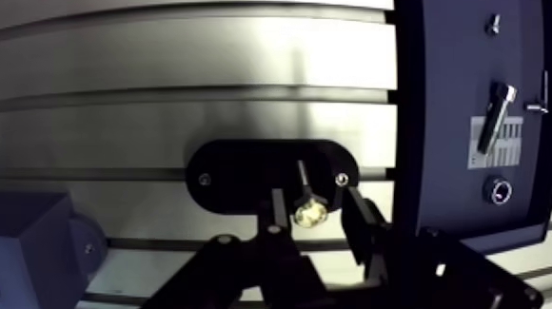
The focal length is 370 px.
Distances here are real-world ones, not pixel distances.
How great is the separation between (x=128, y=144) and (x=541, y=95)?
291 millimetres

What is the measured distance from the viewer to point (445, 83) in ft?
0.692

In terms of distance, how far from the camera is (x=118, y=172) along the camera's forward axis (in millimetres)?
223

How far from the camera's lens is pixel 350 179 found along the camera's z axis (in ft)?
0.705

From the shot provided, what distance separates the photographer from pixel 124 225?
22.5 centimetres

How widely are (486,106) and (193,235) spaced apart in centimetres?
21.5

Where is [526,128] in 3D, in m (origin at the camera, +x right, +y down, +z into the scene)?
(0.186, -0.021, 0.223)

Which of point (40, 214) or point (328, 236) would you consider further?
point (328, 236)

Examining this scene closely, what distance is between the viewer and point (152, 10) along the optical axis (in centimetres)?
20.0

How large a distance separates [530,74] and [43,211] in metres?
0.338

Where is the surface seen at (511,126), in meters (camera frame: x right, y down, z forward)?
(0.169, -0.021, 0.222)

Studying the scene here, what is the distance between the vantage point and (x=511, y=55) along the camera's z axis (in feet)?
0.686

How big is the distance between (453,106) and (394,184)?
66 mm

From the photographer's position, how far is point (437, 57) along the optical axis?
0.207 meters

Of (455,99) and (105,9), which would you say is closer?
(105,9)

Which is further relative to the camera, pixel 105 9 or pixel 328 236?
pixel 328 236

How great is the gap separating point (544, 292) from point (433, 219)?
193mm

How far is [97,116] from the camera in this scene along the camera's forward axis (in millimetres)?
206

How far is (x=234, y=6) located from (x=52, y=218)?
0.556 feet

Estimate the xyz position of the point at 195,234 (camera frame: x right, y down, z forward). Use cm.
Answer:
(-5.2, 5.2, 23.0)

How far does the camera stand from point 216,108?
211 mm
